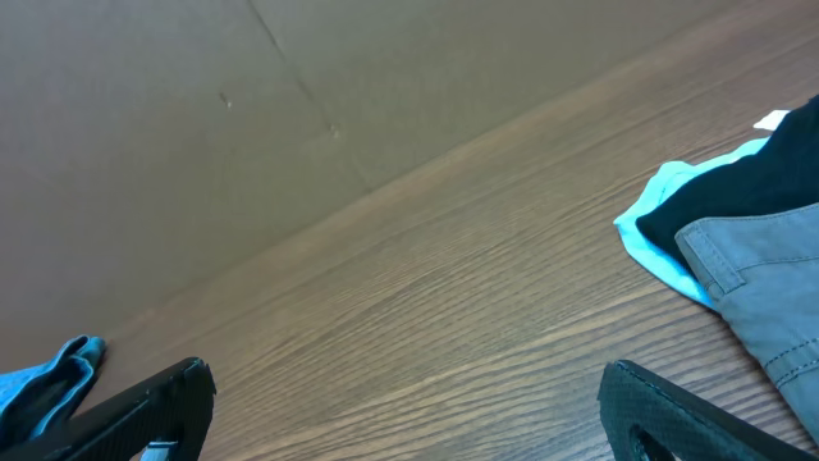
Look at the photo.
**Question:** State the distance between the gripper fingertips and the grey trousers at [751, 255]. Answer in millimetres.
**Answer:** 248 mm

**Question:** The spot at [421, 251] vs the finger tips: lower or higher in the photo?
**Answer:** higher

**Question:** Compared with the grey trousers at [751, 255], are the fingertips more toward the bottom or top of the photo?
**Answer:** bottom

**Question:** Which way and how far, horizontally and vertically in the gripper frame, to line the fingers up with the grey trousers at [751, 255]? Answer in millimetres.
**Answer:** right: 200 mm and down: 42 mm

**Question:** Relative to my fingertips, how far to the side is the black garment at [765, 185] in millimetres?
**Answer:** right: 240 mm

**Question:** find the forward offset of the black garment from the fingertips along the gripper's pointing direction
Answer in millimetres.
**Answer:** 193 mm

